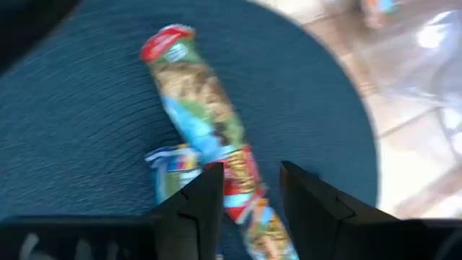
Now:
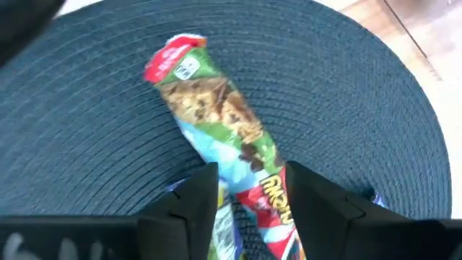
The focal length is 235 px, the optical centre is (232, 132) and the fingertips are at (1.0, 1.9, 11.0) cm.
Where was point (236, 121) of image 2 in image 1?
[211, 102]
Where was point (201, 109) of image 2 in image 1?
[184, 88]
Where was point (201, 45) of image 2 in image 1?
[190, 35]
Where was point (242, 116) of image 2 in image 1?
[217, 98]
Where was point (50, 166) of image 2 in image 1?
[43, 124]
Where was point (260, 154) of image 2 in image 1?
[229, 131]
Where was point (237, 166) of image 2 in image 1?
[208, 140]
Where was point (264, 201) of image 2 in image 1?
[228, 171]
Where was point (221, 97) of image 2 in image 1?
[201, 80]
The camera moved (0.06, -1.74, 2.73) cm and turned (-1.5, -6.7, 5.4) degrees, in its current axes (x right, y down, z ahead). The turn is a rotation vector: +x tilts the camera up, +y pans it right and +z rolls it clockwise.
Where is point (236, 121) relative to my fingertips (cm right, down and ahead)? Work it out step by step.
In image 1: (211, 102)
Lens distortion: small
Corrected for the turn = (211, 102) rotated by (1.5, 6.7, -5.4) degrees = (235, 97)
Disparity in y = 97 - 121 = -24 px
Pixels from centre = 97 - 132 = -35 px
Depth = (focal length · move down - pixels from centre · move ahead) / disparity = (235 · (-1.74) - (-35) · 2.73) / (-24) = (-408.9 - (-95.55)) / (-24) = -313.35 / (-24) = 13.1 cm
Right of the camera = (x - centre x) · depth / focal length = (236 - 232) · 13.1 / 235 = 0.2 cm
Down from the camera = (y - centre y) · depth / focal length = (121 - 132) · 13.1 / 235 = -0.6 cm
From the fingertips = (right, down, depth) - fingertips = (0.2, -0.6, 13.1) - (1.0, 1.9, 11.0) = (-0.8, -2.5, 2.1) cm
If I closed now, would that point be between the fingertips? no
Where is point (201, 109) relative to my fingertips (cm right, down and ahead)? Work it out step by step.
In image 1: (184, 88)
Lens distortion: small
Corrected for the turn = (184, 88) rotated by (1.5, 6.7, -5.4) degrees = (208, 86)
Disparity in y = 86 - 109 = -23 px
Pixels from centre = 86 - 132 = -46 px
Depth = (focal length · move down - pixels from centre · move ahead) / disparity = (235 · (-1.74) - (-46) · 2.73) / (-23) = (-408.9 - (-125.58)) / (-23) = -283.32 / (-23) = 12.3 cm
Right of the camera = (x - centre x) · depth / focal length = (201 - 232) · 12.3 / 235 = -1.6 cm
Down from the camera = (y - centre y) · depth / focal length = (109 - 132) · 12.3 / 235 = -1.2 cm
From the fingertips = (right, down, depth) - fingertips = (-1.6, -1.2, 12.3) - (1.0, 1.9, 11.0) = (-2.6, -3.1, 1.3) cm
If I closed now, would that point be between the fingertips? no
